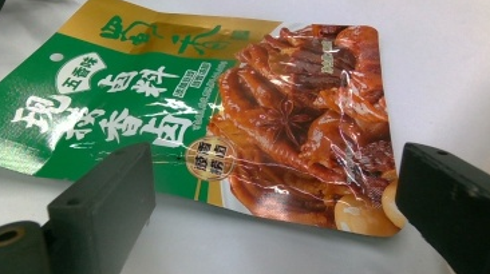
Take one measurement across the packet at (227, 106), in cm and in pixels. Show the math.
Real size ≈ 22.6 cm
Edges: (13, 71), (389, 134)
Size in the image = √((389 - 13)² + (134 - 71)²) = 381 px
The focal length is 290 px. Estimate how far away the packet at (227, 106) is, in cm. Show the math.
Depth = focal length × real size / size in the image = 290 × 22.6 / 381 = 17.2 cm
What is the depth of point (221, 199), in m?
0.134
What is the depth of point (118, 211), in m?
0.071
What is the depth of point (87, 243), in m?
0.061
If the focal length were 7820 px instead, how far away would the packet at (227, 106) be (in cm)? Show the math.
Depth = focal length × real size / size in the image = 7820 × 22.6 / 381 = 463.9 cm
